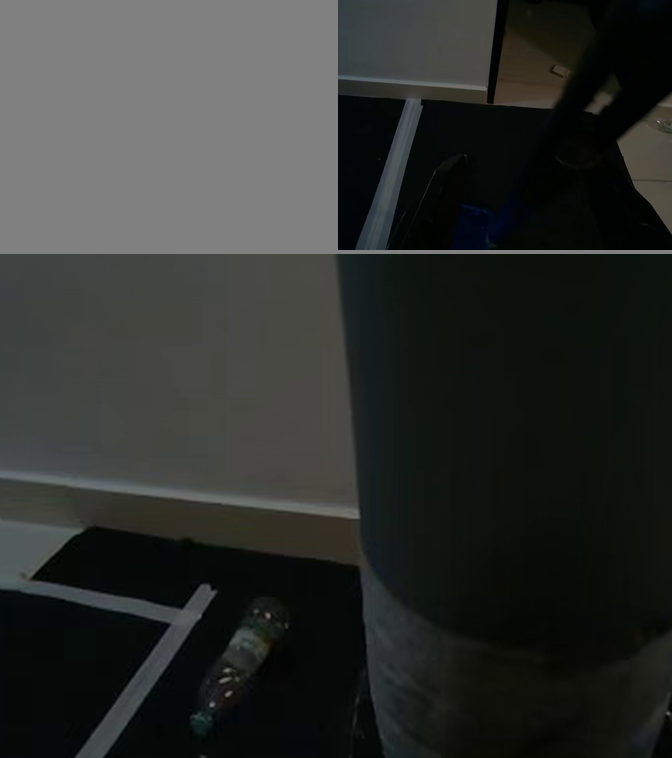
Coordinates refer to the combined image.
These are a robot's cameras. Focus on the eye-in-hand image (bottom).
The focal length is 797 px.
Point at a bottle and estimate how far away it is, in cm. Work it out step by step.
Position in the image: (235, 664)
Edge pixels: (193, 731), (279, 602)
Apparent size = √((279 - 193)² + (731 - 602)²) = 155 px
Physical size ≈ 17.5 cm
Distance from the camera = focal length × physical size / apparent size = 797 × 17.5 / 155 = 90.0 cm
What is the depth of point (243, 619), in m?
0.923
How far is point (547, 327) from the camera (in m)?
0.051
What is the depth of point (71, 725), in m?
0.875
